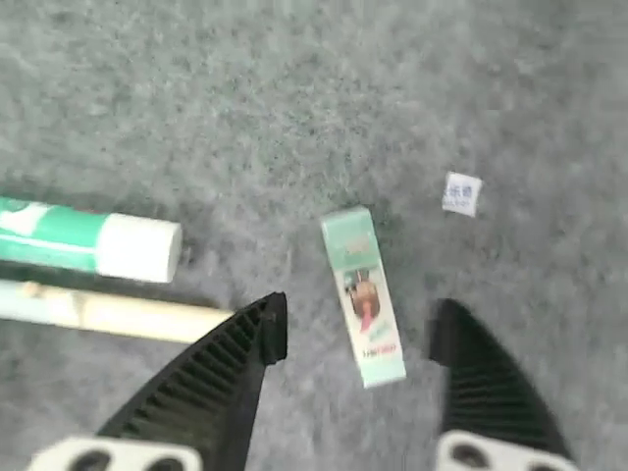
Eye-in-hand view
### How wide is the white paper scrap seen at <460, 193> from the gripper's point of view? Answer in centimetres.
1.3 centimetres.

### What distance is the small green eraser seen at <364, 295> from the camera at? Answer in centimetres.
16.0 centimetres.

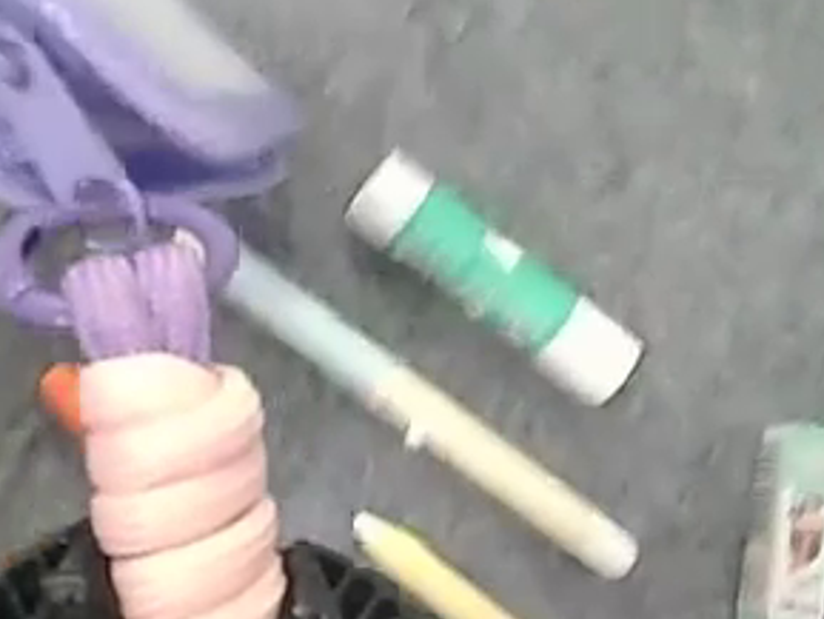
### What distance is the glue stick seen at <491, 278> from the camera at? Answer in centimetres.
33.8 centimetres.

